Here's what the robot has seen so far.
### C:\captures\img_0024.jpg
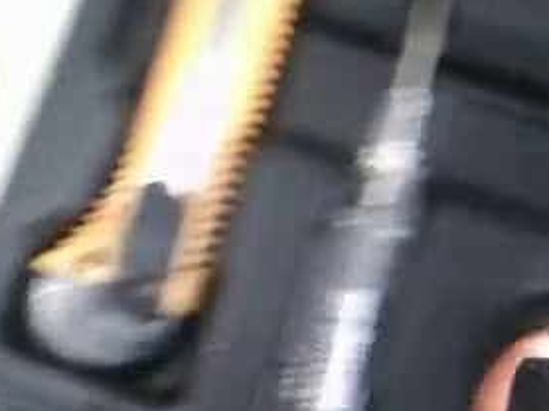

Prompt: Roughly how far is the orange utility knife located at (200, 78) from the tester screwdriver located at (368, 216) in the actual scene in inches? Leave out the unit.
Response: 2.0

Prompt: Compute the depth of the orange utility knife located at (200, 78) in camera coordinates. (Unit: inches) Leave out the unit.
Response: 9.1

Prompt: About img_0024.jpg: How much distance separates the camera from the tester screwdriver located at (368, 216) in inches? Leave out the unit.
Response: 8.8

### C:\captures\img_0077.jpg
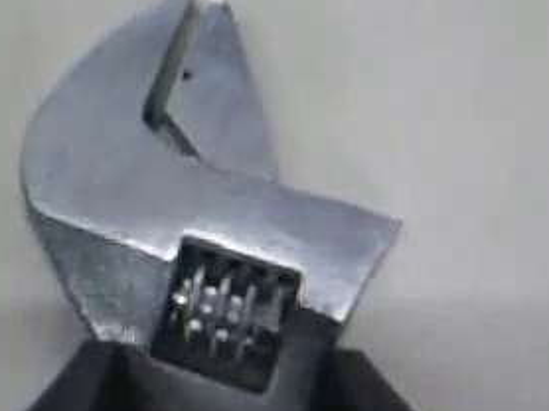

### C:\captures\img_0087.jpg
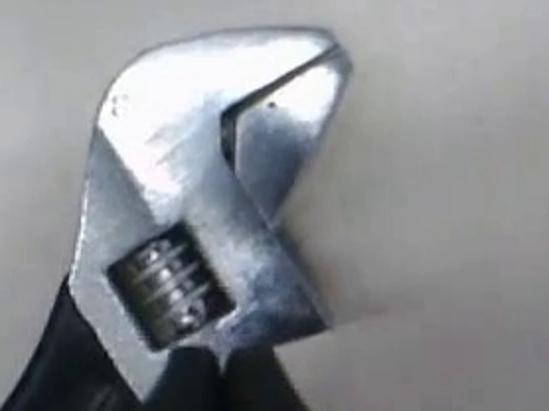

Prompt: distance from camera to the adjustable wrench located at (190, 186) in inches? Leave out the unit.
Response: 5.1

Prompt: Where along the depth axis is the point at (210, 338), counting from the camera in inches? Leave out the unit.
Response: 5.1

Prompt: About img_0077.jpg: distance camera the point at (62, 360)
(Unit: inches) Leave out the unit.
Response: 5.2

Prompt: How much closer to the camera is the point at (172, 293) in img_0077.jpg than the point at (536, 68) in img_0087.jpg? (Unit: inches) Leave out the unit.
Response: 1.3

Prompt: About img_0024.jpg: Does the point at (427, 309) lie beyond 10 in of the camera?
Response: no

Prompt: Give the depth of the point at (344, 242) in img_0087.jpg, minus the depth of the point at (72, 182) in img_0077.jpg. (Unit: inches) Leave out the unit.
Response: 1.3

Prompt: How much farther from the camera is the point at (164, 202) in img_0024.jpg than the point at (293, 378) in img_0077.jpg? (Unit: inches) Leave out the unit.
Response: 4.0

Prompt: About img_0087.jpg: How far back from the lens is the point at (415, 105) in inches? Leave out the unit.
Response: 6.1

